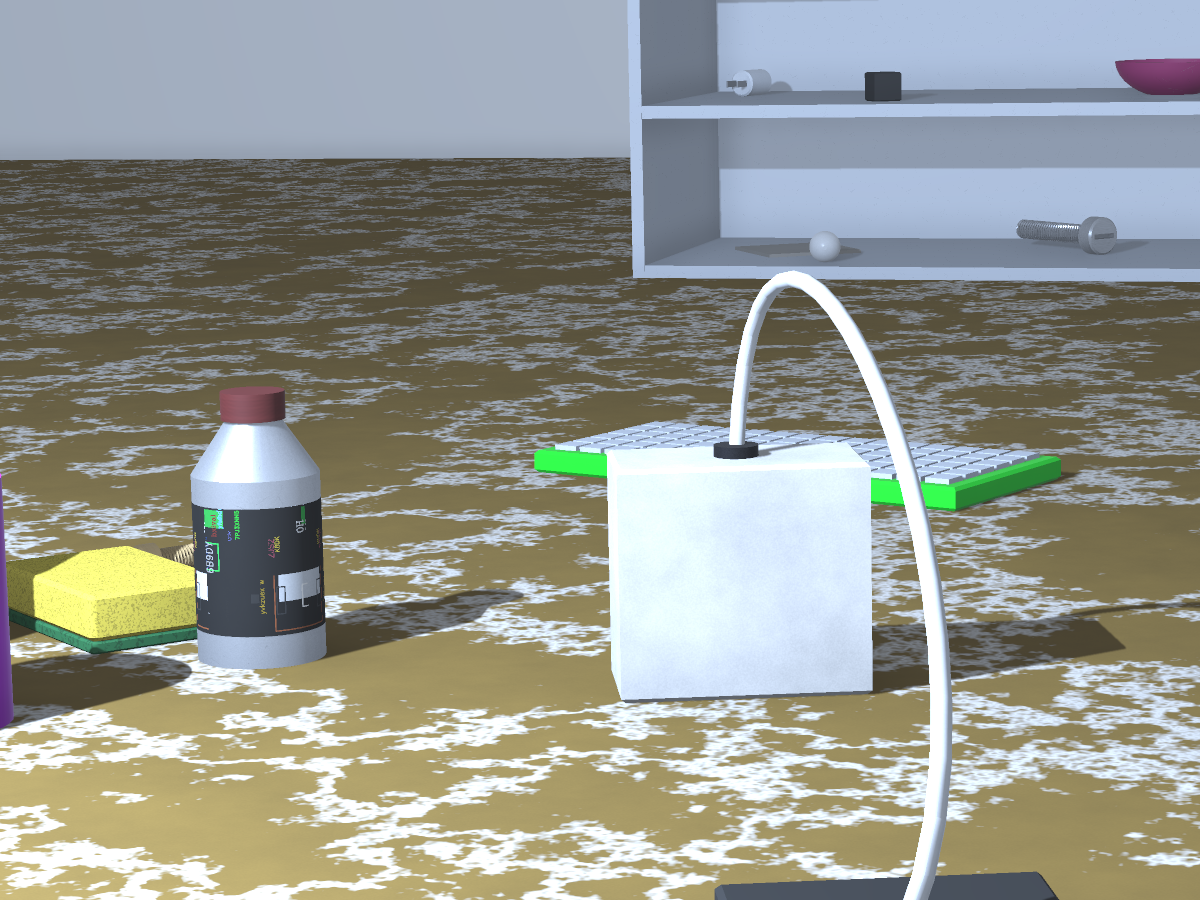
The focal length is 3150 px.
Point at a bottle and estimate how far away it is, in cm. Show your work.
Location: (257, 539)
Edge pixels: (251, 386), (263, 668)
Span in pixels = √((263 - 251)² + (668 - 386)²) = 282 px
True span ≈ 12.9 cm
Distance from the camera = focal length · true span / span in pixels = 3150 · 12.9 / 282 = 144.1 cm
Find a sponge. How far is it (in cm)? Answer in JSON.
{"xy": [104, 599], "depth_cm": 147.7}
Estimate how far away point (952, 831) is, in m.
1.150
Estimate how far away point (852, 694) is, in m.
1.366
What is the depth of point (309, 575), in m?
1.448
